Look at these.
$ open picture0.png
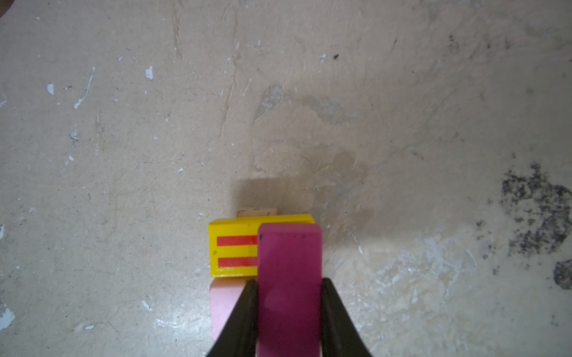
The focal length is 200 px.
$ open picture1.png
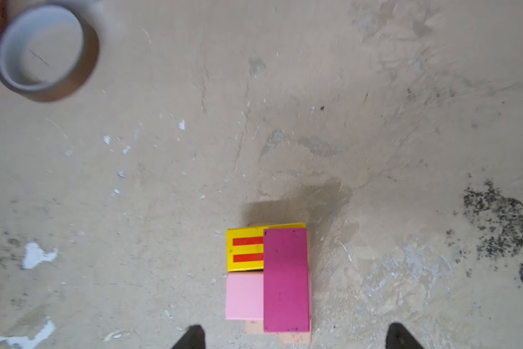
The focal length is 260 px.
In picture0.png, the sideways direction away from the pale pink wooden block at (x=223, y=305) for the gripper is right.
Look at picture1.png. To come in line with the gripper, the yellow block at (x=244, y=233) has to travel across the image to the right.
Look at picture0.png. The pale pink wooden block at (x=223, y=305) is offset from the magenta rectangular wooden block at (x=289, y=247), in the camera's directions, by 3.5 cm to the left, 3.7 cm down and 2.2 cm forward.
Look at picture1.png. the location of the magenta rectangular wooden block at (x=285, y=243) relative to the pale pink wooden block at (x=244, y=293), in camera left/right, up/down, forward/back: 2.9 cm to the right, 3.5 cm up and 1.0 cm back
